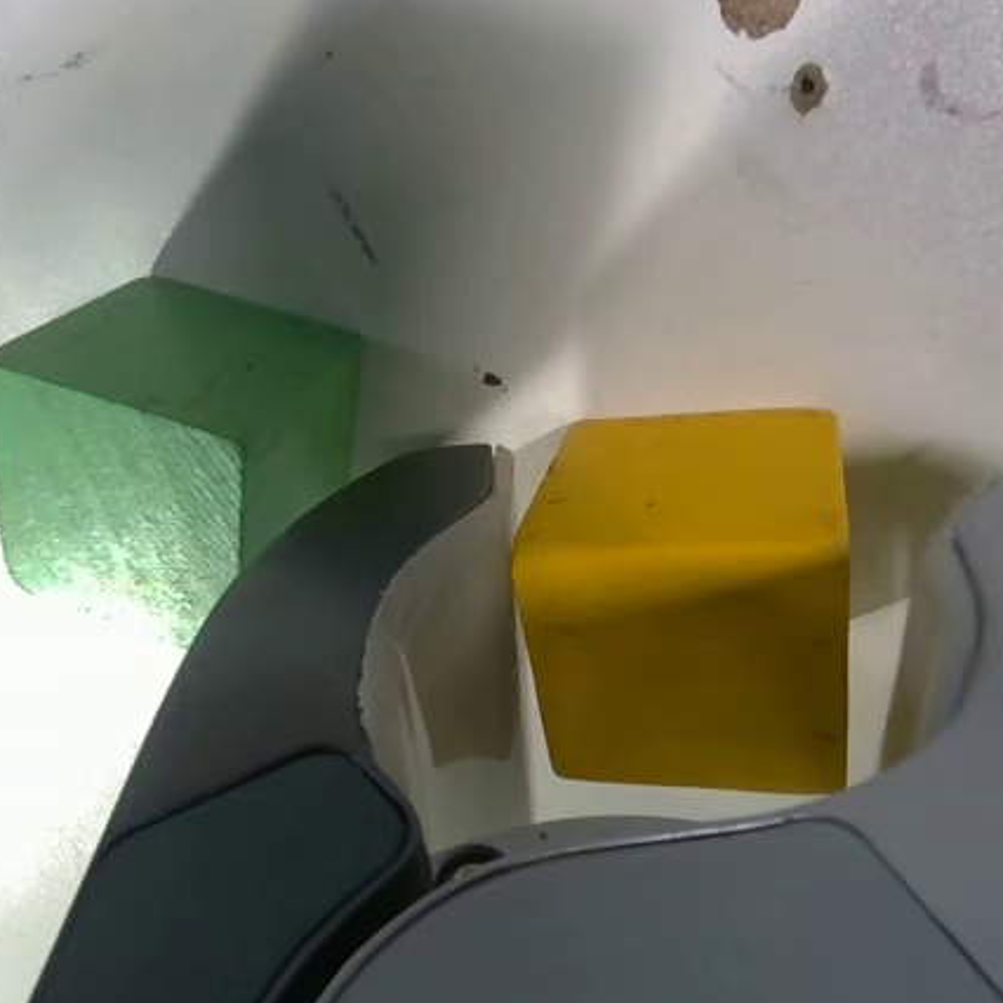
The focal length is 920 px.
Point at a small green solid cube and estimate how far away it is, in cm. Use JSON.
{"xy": [168, 424], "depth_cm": 11.9}
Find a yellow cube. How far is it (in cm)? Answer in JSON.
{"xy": [681, 559], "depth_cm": 10.5}
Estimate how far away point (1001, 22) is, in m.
0.105
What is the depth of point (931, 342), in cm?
12.5
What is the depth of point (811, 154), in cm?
11.7
